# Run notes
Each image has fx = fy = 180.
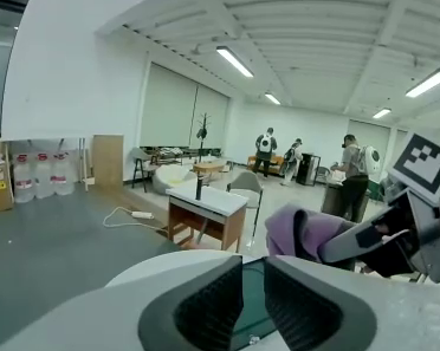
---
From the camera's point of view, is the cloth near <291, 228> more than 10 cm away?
Yes
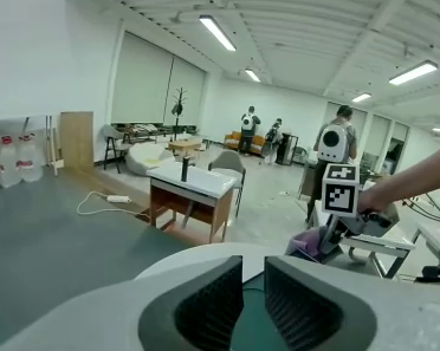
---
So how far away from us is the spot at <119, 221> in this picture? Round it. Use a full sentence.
The spot at <119, 221> has a depth from the camera of 143 cm.
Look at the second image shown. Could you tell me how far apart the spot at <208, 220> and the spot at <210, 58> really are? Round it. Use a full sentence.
Between the spot at <208, 220> and the spot at <210, 58>, the distance is 470 cm.
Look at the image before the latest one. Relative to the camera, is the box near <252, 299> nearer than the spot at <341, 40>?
Yes
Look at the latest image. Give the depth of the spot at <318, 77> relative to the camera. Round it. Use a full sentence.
The estimated depth of the spot at <318, 77> from the camera is 364 cm.
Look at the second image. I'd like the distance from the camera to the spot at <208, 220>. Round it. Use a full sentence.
The spot at <208, 220> appears at a camera distance of 144 cm.
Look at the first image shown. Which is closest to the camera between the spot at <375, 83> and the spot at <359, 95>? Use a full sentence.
Of the spot at <375, 83> and the spot at <359, 95>, the one in front from the camera's view is the spot at <375, 83>.
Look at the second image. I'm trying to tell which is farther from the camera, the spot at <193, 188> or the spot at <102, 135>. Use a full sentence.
For the spot at <193, 188> versus the spot at <102, 135>, the deeper object is the spot at <102, 135>.
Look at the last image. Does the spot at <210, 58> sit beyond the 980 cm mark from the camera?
No
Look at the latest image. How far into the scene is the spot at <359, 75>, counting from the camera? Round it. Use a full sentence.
Along the camera's viewing axis, the spot at <359, 75> is 270 cm out.
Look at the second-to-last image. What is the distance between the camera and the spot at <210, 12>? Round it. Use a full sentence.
The spot at <210, 12> has a depth from the camera of 168 cm.
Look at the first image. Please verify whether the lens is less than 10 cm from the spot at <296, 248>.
No
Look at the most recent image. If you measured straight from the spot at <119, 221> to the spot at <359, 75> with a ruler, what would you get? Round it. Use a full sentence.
The 3D distance between the spot at <119, 221> and the spot at <359, 75> comes to 464 cm.
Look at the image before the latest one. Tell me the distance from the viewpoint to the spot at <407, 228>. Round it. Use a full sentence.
Looking through the camera, the spot at <407, 228> is about 12 cm away.
